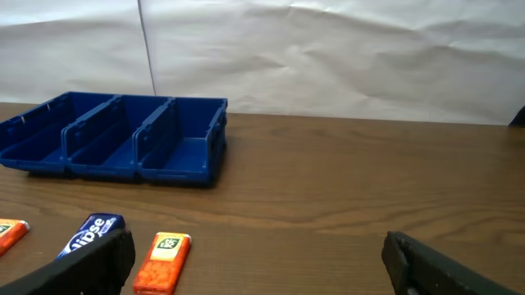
Input: Suppose a hand presses on the camera-view right side of the blue packet seen at [89, 232] and shoves it sideways; will the blue packet seen at [89, 232] go away from the gripper or toward the gripper?
Output: away from the gripper
Input: If this photo were flipped left to right, which half would the blue packet seen at [89, 232] appear in, left or right?
Output: right
Input: Stitching this image onto the right end of a panorama, would the orange box seen at [162, 251] sit nearer the stitch line than the far edge?
Output: yes
